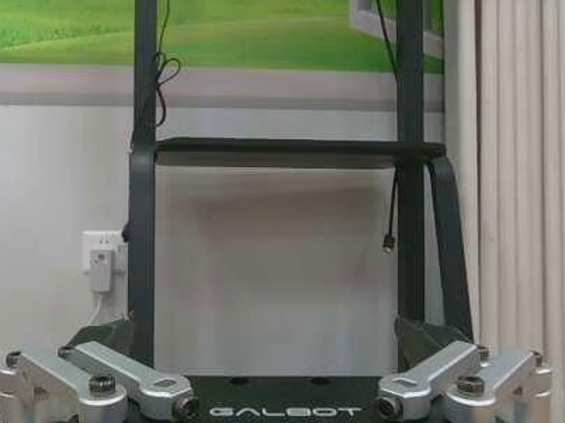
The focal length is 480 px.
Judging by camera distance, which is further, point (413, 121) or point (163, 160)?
point (413, 121)

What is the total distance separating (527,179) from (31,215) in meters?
0.877

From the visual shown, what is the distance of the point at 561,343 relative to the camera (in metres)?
0.888

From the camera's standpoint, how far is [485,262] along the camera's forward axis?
0.865m

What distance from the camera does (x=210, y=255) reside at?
34.58 inches

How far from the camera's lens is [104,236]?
0.842 meters

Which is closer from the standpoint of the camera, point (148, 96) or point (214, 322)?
point (148, 96)

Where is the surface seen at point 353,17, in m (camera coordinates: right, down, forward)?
(0.133, -0.370, 0.920)

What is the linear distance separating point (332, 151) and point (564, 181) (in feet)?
1.552

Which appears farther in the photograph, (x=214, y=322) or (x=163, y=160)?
(x=214, y=322)

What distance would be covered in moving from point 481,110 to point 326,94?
27.1 cm

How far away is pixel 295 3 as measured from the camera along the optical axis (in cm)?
90.0

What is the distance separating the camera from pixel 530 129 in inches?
34.64

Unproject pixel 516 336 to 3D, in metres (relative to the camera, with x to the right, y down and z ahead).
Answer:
(0.401, 0.215, 0.871)

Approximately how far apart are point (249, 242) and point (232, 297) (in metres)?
0.105

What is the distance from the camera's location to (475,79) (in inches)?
34.55

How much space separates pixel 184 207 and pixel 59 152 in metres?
0.244

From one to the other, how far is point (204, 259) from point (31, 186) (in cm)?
33.4

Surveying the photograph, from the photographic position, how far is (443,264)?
2.477 feet

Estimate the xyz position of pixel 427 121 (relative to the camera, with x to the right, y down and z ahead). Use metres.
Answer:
(0.276, -0.174, 0.945)

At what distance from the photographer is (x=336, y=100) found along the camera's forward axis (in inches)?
36.12
